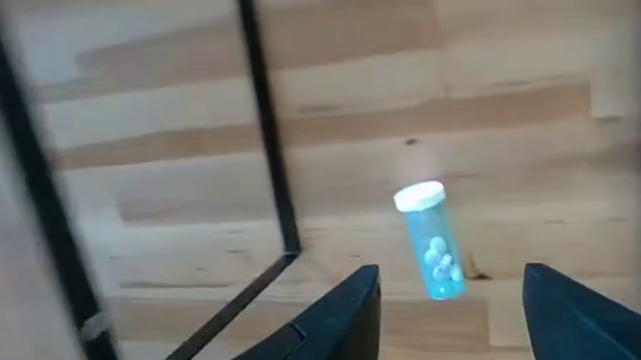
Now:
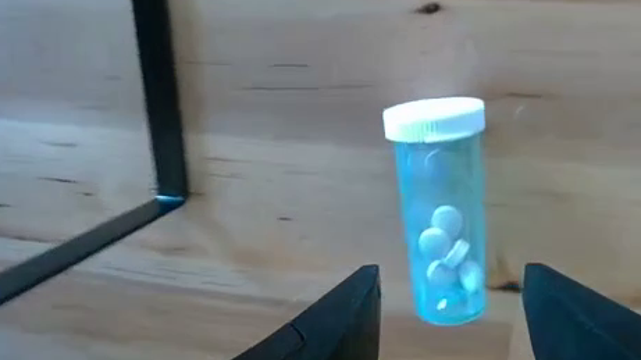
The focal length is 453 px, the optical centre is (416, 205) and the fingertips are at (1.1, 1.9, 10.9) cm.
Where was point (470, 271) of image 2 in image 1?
[454, 270]
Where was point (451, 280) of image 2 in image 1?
[445, 276]
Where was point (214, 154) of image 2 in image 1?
[312, 227]
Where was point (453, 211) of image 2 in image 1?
[441, 239]
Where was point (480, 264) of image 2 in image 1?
[459, 266]
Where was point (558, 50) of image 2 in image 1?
[478, 152]
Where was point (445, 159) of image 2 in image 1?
[430, 214]
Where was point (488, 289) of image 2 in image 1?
[468, 279]
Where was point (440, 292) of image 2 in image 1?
[439, 284]
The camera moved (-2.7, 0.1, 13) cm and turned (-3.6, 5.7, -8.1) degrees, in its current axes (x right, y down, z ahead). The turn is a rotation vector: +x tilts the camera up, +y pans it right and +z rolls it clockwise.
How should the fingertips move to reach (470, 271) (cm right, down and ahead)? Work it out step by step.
In image 1: (454, 270)
Lens distortion: small
With the camera's turn undone = (454, 270) rotated by (3.6, -5.7, 8.1) degrees = (401, 243)
Disparity in x = 401 − 470 = -69 px
Pixels from centre = 401 − 416 = -15 px
Depth = (focal length × move right − pixels from centre × move ahead) ÷ disparity = (453 × (-2.7) − (-15) × 13) ÷ (-69) = (-1223.1 − (-195)) ÷ (-69) = -1028.1 ÷ (-69) = 14.9 cm
Right of the camera = (x − centre x) × depth ÷ focal length = (470 − 416) × 14.9 ÷ 453 = 1.8 cm
Down from the camera = (y − centre y) × depth ÷ focal length = (271 − 205) × 14.9 ÷ 453 = 2.2 cm
Offset = (right, down, depth) − fingertips = (1.8, 2.2, 14.9) − (1.1, 1.9, 10.9) = (0.7, 0.3, 4.0) cm
Between the fingers? no
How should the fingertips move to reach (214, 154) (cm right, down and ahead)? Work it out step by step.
In image 1: (312, 227)
Lens distortion: small
With the camera's turn undone = (312, 227) rotated by (3.6, -5.7, 8.1) degrees = (263, 180)
Disparity in x = 263 − 214 = 49 px
Pixels from centre = 263 − 416 = -153 px
Depth = (focal length × move right − pixels from centre × move ahead) ÷ disparity = (453 × (-2.7) − (-153) × 13) ÷ 49 = (-1223.1 − (-1989)) ÷ 49 = 765.9 ÷ 49 = 15.6 cm
Right of the camera = (x − centre x) × depth ÷ focal length = (214 − 416) × 15.6 ÷ 453 = -7.0 cm
Down from the camera = (y − centre y) × depth ÷ focal length = (154 − 205) × 15.6 ÷ 453 = -1.8 cm
Offset = (right, down, depth) − fingertips = (-7.0, -1.8, 15.6) − (1.1, 1.9, 10.9) = (-8.1, -3.7, 4.7) cm
Between the fingers? no
